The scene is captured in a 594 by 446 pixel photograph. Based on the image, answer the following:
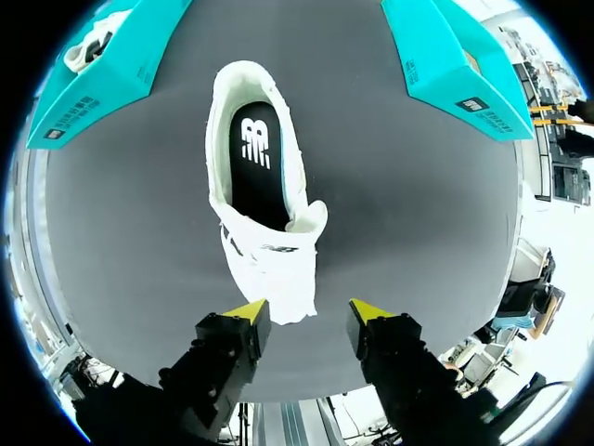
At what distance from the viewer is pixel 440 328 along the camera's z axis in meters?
0.38

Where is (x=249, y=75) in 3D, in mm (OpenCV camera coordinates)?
(-49, -124, 116)

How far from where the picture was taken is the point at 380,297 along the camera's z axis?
0.30 meters

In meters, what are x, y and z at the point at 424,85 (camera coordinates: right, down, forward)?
(0.176, -0.221, 0.199)

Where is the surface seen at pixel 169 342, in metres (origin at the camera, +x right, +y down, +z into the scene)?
(-0.267, 0.216, 0.251)

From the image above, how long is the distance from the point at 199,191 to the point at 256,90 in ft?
0.47

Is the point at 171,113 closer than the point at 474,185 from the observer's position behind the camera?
Yes

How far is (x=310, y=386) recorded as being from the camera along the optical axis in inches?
12.98

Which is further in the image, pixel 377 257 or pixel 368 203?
pixel 377 257

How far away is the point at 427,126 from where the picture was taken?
0.26 meters

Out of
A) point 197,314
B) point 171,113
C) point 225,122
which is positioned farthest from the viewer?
point 197,314

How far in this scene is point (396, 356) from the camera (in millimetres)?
61

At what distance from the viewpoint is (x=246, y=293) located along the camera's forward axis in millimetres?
227

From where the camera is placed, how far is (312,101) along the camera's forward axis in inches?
8.76

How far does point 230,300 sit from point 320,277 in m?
0.14

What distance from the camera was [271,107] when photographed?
6.86 inches

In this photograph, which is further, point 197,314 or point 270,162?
point 197,314

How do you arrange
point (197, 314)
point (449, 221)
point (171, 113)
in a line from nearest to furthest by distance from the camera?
point (171, 113), point (197, 314), point (449, 221)

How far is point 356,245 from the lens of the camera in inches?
10.83

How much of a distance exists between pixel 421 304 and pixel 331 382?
0.864 ft

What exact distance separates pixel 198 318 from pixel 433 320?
1.615 feet

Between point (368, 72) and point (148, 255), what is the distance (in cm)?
44.1

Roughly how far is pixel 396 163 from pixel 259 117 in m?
0.20
